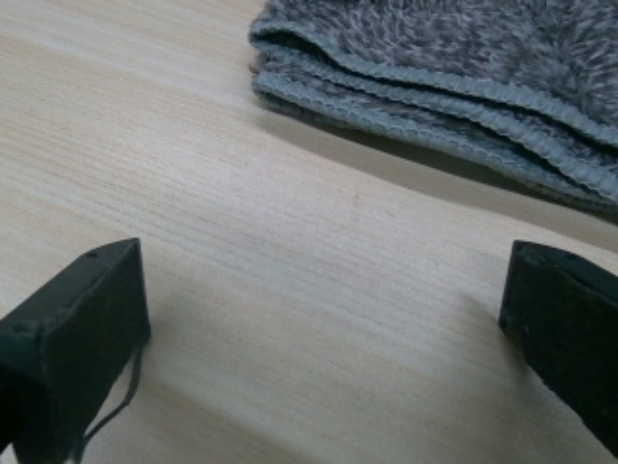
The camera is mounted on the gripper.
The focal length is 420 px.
**Question:** distance the folded grey cloth seen at (x=495, y=87) and point (x=45, y=35)
**Answer:** Approximately 152 mm

**Question:** Which one is farther, camera-wise: point (x=487, y=161) or point (x=76, y=310)?
**Answer:** Point (x=487, y=161)

**Question:** Does the folded grey cloth seen at (x=495, y=87) sit beyond the 50 mm mark from the camera?
**Answer:** Yes

**Question:** Would you say point (x=45, y=35) sits under 200 mm away from the camera?
**Answer:** Yes

**Question:** Point (x=159, y=171) is how far from the camera?
**Answer:** Approximately 121 mm

**Question:** Can you tell if point (x=284, y=234) is more than 63 mm away from the camera?
**Answer:** Yes

**Question:** Compute the depth of point (x=408, y=435) in camera coordinates.
**Answer:** Approximately 91 mm

**Question:** Range to point (x=134, y=292)?
**Answer:** Approximately 77 mm

